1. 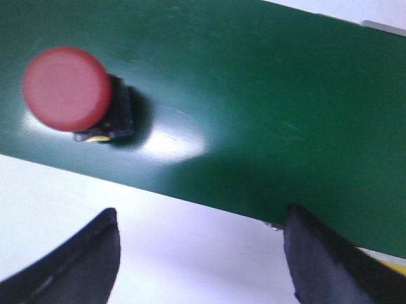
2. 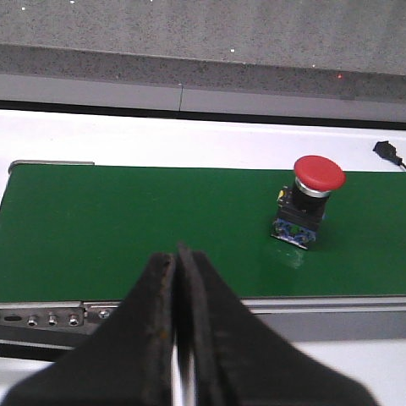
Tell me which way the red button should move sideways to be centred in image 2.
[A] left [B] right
A
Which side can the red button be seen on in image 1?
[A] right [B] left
B
